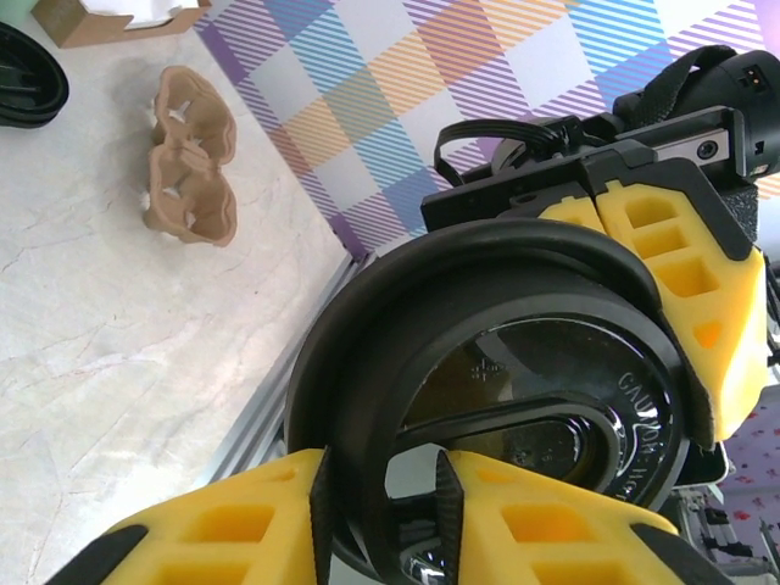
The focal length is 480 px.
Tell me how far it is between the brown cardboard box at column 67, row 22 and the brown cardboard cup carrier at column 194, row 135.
164 millimeters
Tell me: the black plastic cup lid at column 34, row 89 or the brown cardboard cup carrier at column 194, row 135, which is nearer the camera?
the black plastic cup lid
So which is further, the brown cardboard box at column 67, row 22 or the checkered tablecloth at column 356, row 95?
the checkered tablecloth
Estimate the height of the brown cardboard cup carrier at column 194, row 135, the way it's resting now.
45 millimeters
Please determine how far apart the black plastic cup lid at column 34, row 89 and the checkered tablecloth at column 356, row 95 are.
430 millimeters
